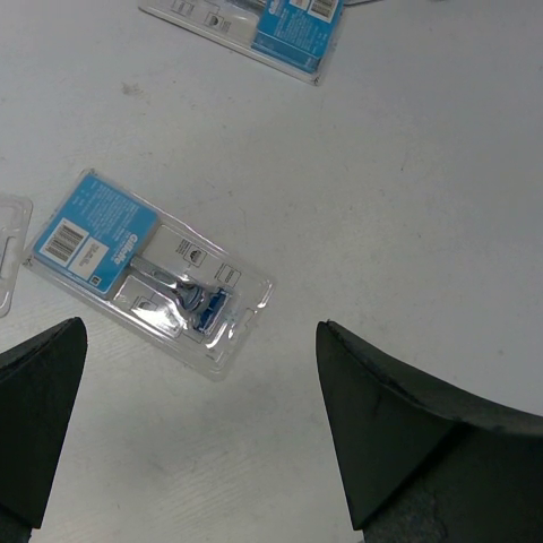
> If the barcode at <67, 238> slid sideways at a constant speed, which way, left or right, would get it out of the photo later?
Right.
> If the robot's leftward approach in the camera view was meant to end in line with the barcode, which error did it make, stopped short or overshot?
Stopped short.
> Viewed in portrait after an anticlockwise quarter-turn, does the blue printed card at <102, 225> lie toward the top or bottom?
Bottom.
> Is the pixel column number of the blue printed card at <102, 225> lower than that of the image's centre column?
Yes.
